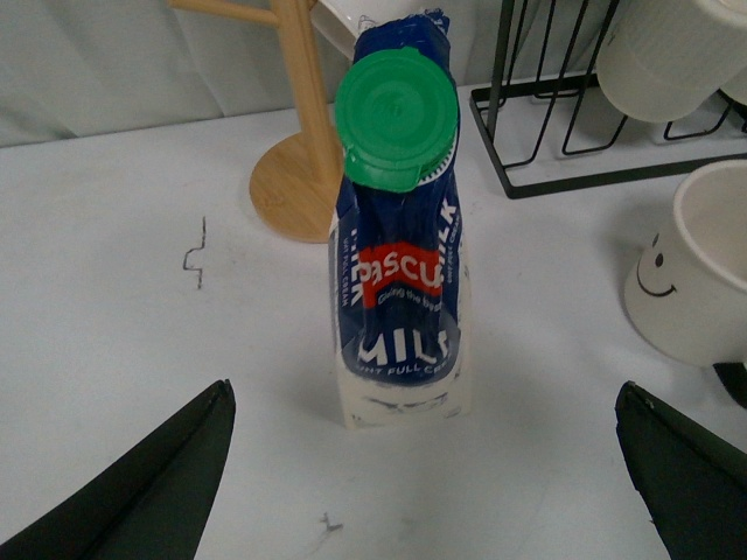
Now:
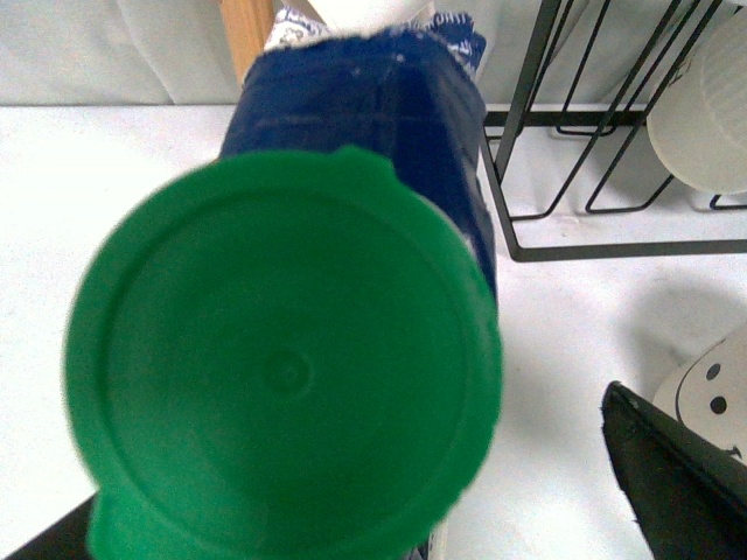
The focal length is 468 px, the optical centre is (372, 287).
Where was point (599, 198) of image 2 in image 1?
[571, 142]
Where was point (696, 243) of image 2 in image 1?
[655, 168]
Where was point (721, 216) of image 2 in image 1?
[676, 146]
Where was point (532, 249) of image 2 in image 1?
[523, 186]
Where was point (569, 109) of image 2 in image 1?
[541, 79]
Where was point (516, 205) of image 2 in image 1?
[507, 157]
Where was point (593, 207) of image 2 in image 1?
[567, 149]
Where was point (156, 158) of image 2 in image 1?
[219, 158]
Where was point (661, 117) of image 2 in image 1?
[604, 73]
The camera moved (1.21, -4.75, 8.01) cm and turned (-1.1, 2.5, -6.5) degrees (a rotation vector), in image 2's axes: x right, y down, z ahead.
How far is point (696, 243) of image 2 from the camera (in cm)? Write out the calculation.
Same point in image 1: (655, 168)
Lens distortion: small
Without the rotation = (655, 168) rotated by (1.1, -2.5, 6.5) degrees = (641, 193)
Disparity in x = 641 - 696 = -55 px
Pixels from centre = 641 - 372 = 269 px
Depth = (focal length * move right - pixels from centre * move ahead) / disparity = (468 * 1.21 - 269 * 8.01) / (-55) = (566.28 - 2154.69) / (-55) = -1588.41 / (-55) = 28.9 cm
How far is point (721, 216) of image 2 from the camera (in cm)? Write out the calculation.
Same point in image 1: (676, 146)
Lens distortion: small
Without the rotation = (676, 146) rotated by (1.1, -2.5, 6.5) degrees = (663, 174)
Disparity in x = 663 - 721 = -58 px
Pixels from centre = 663 - 372 = 291 px
Depth = (focal length * move right - pixels from centre * move ahead) / disparity = (468 * 1.21 - 291 * 8.01) / (-58) = (566.28 - 2330.91) / (-58) = -1764.63 / (-58) = 30.4 cm
